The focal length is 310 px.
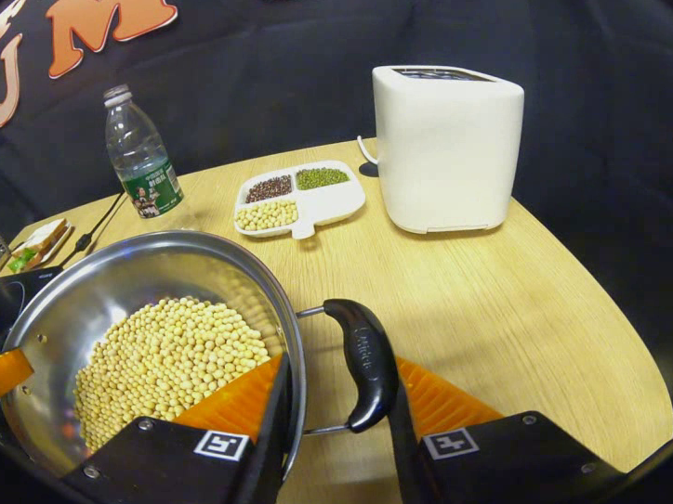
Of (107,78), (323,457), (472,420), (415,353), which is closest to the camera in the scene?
(472,420)

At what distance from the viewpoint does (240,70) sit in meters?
0.444

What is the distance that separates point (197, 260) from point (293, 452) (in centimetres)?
16.8

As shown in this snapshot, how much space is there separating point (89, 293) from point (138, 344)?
0.253ft

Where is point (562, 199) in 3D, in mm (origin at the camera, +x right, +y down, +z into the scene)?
(530, -128, 537)

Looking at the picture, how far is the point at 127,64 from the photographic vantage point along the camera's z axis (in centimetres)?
36.3

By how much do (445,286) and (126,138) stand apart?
0.331 meters

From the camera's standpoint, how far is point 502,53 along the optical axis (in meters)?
0.413

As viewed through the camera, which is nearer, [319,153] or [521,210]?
[521,210]

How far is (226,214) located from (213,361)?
0.768 ft

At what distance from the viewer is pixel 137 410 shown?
0.481ft

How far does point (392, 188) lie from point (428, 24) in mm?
478

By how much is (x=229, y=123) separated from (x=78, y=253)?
398mm

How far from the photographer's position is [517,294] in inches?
8.23

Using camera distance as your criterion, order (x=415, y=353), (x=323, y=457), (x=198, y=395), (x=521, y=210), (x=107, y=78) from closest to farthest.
(x=323, y=457) → (x=198, y=395) → (x=415, y=353) → (x=521, y=210) → (x=107, y=78)

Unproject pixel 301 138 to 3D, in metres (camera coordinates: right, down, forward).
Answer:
(-0.071, -0.261, 0.563)

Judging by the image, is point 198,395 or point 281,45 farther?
point 281,45

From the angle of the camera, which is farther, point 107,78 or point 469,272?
point 107,78

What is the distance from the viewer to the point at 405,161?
0.226m

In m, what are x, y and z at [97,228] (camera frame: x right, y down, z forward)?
(-0.403, -0.035, 0.381)

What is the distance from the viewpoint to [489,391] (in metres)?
0.155

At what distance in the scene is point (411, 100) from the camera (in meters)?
0.185

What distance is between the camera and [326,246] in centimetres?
28.8
